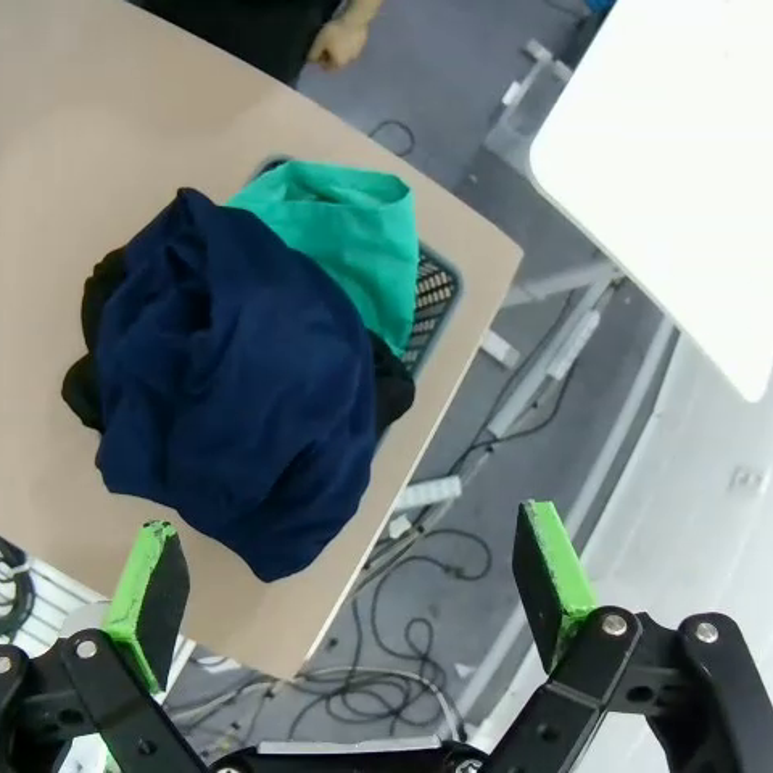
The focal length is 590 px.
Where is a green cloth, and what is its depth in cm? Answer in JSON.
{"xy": [348, 218], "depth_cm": 48.4}
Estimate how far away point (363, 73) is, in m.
1.579
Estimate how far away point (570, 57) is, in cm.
173.9
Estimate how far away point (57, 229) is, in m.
0.547
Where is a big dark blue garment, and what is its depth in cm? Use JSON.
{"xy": [237, 374], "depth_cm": 34.6}
